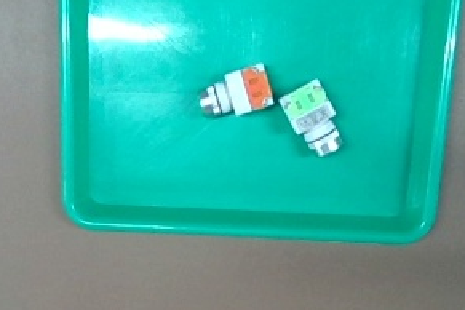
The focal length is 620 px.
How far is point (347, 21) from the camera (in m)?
0.538
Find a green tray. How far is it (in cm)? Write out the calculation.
Location: (163, 16)
Opposite edges: (63, 88), (448, 93)
Size in pixels = √((448 − 63)² + (93 − 88)²) = 385 px
Real size ≈ 33.5 cm
Depth = focal length × real size ÷ size in pixels = 620 × 33.5 ÷ 385 = 53.9 cm
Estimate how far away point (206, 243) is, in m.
0.597
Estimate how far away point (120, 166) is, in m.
0.587
